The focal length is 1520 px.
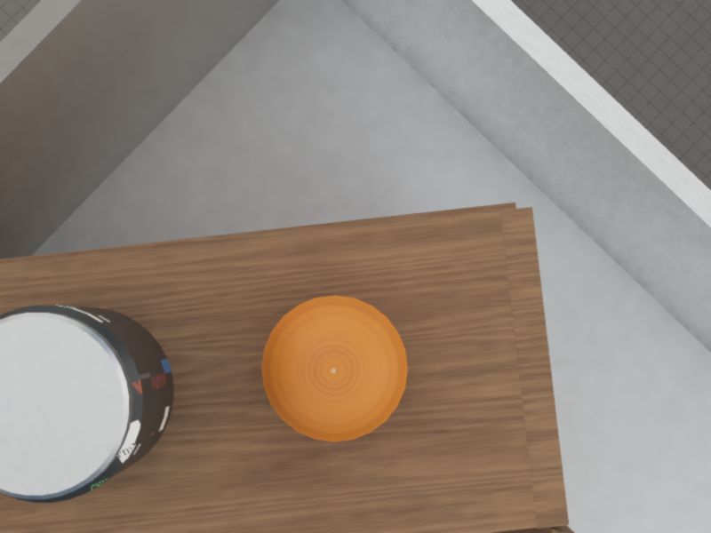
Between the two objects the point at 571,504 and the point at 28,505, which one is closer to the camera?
the point at 28,505

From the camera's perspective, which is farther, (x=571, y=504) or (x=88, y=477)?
(x=571, y=504)

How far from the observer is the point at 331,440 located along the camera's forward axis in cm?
76.9

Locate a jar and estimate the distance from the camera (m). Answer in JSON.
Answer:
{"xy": [76, 399], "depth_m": 0.669}

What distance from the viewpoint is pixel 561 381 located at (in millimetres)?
1579

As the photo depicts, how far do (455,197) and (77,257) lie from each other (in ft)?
2.669

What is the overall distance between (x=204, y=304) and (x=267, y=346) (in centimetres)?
6.2

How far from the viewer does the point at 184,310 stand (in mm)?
815

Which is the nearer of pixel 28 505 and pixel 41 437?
pixel 41 437

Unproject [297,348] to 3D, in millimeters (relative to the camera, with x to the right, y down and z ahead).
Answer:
(-29, 41, 750)

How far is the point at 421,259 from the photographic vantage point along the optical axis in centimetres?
81.6

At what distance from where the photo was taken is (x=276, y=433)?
2.666 feet

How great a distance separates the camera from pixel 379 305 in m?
0.815

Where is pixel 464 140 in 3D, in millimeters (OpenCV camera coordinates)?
(114, -132, 1588)

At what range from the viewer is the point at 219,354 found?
81.4cm

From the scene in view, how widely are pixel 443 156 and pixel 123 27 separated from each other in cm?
48.4

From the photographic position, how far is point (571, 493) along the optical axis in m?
1.574

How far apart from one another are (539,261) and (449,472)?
79.3cm
